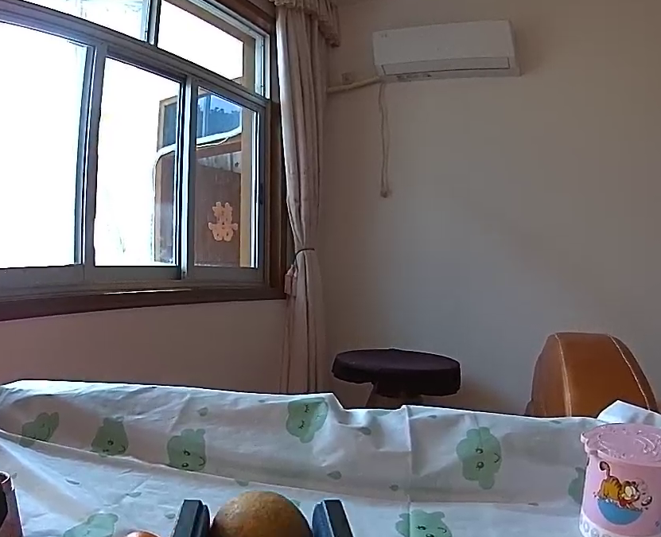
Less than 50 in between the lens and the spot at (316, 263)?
no
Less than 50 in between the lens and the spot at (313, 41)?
no
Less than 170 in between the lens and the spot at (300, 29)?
yes
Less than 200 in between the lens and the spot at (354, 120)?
yes
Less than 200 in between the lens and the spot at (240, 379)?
yes
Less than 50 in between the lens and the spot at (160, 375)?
no
